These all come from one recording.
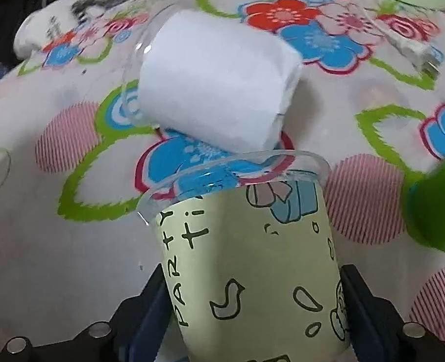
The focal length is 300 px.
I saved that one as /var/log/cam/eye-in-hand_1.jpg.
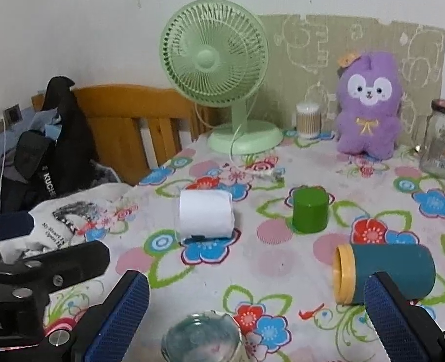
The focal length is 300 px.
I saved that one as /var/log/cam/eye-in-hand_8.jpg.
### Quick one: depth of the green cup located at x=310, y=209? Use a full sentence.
In camera coordinates, the green cup located at x=310, y=209 has a depth of 14.9 inches.

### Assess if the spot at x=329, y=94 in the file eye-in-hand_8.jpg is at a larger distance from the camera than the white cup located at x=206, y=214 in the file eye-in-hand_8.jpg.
Yep

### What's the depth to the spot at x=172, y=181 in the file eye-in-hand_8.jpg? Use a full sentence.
The spot at x=172, y=181 in the file eye-in-hand_8.jpg appears at a camera distance of 22.5 inches.

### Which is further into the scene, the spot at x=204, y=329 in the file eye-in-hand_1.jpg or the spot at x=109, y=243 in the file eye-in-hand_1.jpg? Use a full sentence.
For the spot at x=204, y=329 in the file eye-in-hand_1.jpg versus the spot at x=109, y=243 in the file eye-in-hand_1.jpg, the deeper object is the spot at x=109, y=243 in the file eye-in-hand_1.jpg.

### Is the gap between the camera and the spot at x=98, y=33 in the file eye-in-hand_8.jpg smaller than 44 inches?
Yep

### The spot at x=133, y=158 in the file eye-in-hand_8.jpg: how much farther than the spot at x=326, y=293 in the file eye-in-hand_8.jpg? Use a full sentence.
The spot at x=133, y=158 in the file eye-in-hand_8.jpg is farther from the camera than the spot at x=326, y=293 in the file eye-in-hand_8.jpg by 28.9 inches.

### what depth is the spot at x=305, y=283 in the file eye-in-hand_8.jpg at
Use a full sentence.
Relative to the camera, the spot at x=305, y=283 in the file eye-in-hand_8.jpg sits at a depth of 12.7 inches.

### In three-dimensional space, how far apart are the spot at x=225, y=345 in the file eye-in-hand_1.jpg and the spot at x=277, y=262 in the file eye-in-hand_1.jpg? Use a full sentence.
The spot at x=225, y=345 in the file eye-in-hand_1.jpg and the spot at x=277, y=262 in the file eye-in-hand_1.jpg are 1.1 inches apart.

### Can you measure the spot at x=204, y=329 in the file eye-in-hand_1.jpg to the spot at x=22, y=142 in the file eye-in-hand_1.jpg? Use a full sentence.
The spot at x=22, y=142 in the file eye-in-hand_1.jpg lies at a distance from the spot at x=204, y=329 in the file eye-in-hand_1.jpg of about 8.1 inches.

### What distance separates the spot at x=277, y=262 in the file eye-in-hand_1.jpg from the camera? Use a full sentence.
The range from the camera to the spot at x=277, y=262 in the file eye-in-hand_1.jpg is 3.1 inches.

